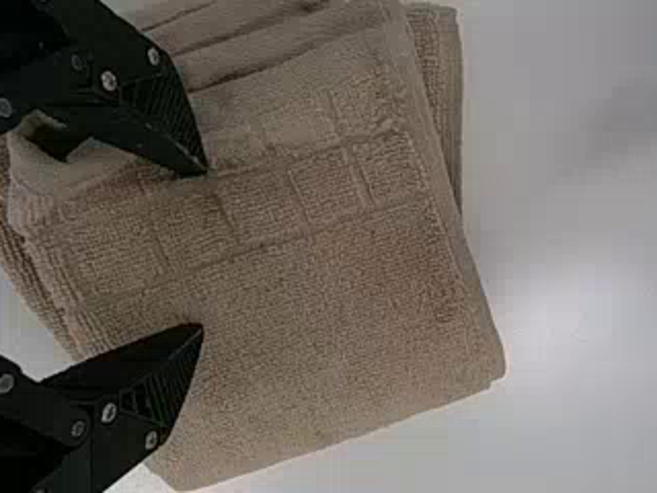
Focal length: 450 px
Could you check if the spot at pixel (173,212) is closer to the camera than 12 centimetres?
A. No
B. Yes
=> A.
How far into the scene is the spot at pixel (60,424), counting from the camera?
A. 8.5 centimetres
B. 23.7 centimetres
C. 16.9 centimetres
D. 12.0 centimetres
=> D.
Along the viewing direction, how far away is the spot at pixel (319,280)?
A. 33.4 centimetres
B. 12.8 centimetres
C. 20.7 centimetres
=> C.
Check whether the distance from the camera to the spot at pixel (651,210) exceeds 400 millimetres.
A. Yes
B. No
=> B.
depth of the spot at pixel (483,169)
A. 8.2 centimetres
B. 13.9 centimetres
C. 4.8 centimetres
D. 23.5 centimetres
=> D.
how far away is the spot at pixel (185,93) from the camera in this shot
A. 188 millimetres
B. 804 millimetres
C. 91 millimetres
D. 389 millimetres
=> A.
